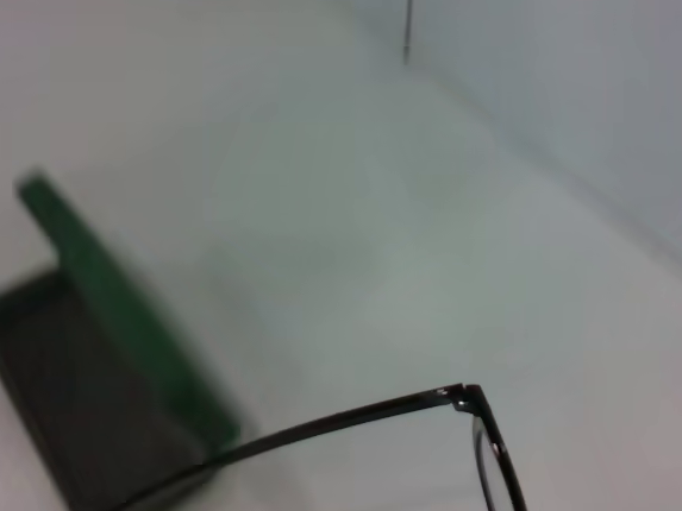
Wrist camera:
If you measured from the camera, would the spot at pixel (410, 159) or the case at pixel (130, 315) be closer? the case at pixel (130, 315)
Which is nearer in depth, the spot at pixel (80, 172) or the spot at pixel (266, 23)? the spot at pixel (80, 172)
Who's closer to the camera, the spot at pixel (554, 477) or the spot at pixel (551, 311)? the spot at pixel (554, 477)
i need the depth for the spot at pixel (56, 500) 36 cm
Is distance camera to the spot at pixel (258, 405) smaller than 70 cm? yes
